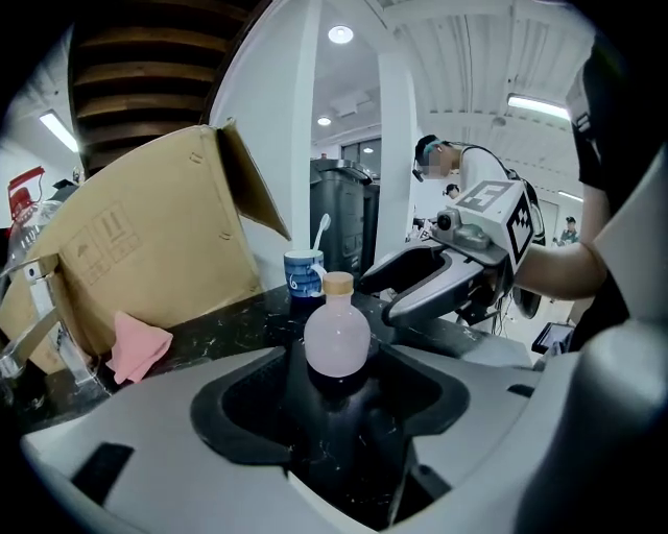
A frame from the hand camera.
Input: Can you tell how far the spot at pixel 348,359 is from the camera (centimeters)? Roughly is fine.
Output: around 15 cm
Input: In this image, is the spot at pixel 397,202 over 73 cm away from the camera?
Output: yes
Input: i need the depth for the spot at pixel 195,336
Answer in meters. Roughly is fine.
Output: around 0.19 m
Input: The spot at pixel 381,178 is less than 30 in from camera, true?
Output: no
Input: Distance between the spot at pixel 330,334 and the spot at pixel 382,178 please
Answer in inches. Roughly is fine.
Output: around 52 in
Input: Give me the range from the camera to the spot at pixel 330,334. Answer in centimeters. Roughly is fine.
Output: around 15 cm
